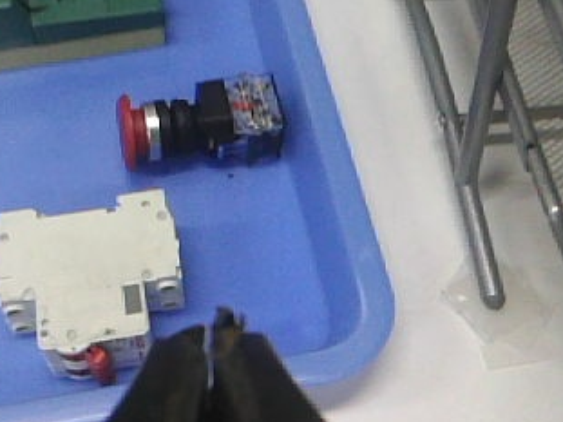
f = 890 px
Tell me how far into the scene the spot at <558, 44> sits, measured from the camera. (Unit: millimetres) Close to 314 millimetres.
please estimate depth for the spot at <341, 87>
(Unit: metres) Maybe 0.464 metres.
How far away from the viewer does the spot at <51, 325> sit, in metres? Looks like 0.347 metres.
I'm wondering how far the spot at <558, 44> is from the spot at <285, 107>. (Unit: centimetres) Somewhere around 15.5 centimetres.
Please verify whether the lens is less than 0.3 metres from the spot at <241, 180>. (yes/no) No
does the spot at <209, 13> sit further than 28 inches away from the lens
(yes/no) No
